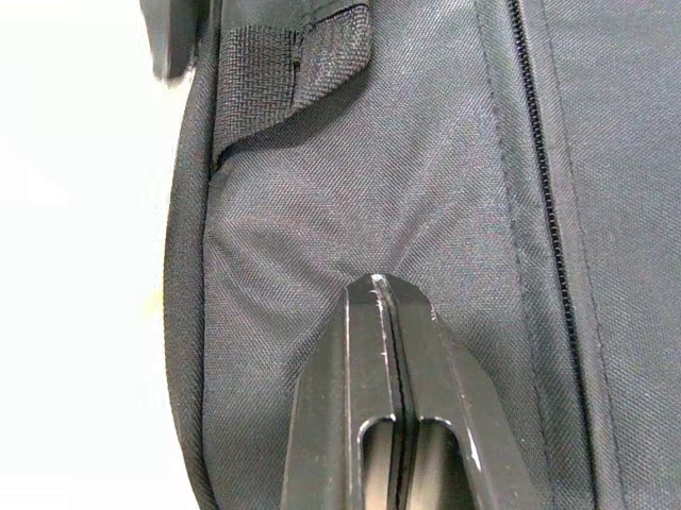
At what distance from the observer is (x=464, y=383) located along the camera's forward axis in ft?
0.21

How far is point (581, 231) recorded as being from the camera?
0.10 m

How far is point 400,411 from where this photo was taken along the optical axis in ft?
0.20

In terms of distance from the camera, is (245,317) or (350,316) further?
(245,317)

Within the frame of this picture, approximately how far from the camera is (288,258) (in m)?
0.11

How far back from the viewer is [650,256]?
98mm

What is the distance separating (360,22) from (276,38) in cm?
2.4

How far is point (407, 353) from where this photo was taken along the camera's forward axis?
0.07 metres

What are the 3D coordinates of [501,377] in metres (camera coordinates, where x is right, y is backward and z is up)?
(0.036, -0.093, -0.028)

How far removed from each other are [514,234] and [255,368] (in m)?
0.07

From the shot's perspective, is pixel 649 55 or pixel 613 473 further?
pixel 649 55

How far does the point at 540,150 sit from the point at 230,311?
0.09m

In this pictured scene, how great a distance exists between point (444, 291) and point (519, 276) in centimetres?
1.8

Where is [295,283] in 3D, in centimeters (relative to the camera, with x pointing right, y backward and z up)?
(-1.1, -10.4, -0.7)

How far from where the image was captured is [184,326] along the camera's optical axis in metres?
0.10

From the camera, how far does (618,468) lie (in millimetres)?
85

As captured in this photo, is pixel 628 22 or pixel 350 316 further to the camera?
pixel 628 22

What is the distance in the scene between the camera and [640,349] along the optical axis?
9.1 cm

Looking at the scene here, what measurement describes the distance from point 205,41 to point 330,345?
0.337 ft

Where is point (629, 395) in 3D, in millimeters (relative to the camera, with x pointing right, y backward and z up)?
(62, -88, -30)

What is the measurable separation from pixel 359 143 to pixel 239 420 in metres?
0.08
